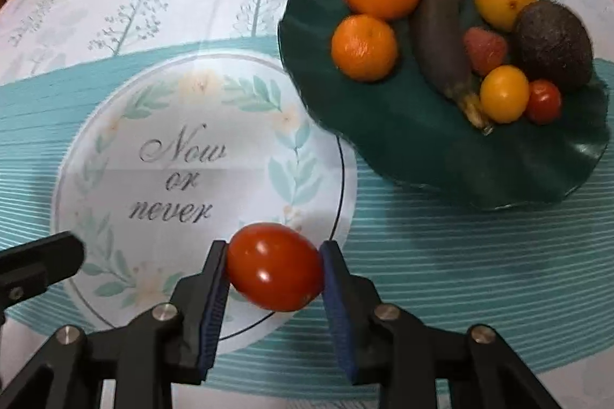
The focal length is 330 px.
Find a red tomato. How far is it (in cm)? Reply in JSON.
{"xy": [274, 265], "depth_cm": 9.9}
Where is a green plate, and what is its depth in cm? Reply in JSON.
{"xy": [408, 132], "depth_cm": 16.6}
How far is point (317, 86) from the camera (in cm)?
17.4
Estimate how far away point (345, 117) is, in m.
0.164
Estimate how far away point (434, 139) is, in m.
0.163
